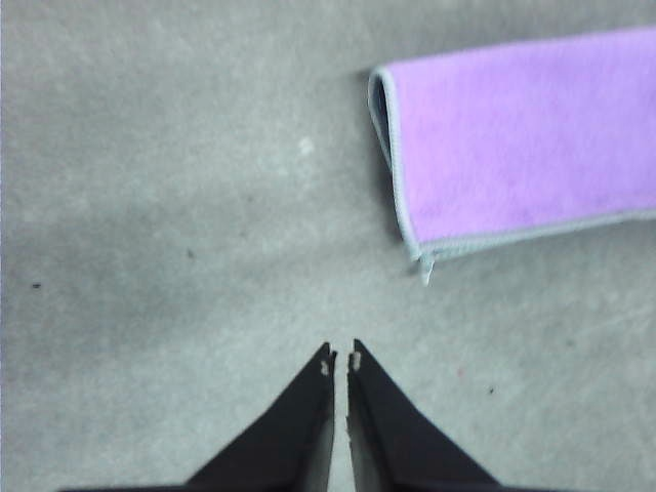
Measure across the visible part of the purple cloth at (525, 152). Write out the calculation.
True span ≈ 11.4 cm
Edges: (509, 45), (539, 234)
Span in pixels = √((539 − 509)² + (234 − 45)²) = 191 px
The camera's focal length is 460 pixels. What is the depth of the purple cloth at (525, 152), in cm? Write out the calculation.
Distance from the camera = focal length × true span ÷ span in pixels = 460 × 11.4 ÷ 191 = 27.5 cm
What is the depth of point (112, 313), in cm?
23.4
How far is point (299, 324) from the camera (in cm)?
24.9
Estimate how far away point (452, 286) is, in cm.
26.7
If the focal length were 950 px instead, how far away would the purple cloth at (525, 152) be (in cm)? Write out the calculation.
Distance from the camera = focal length × true span ÷ span in pixels = 950 × 11.4 ÷ 191 = 56.7 cm
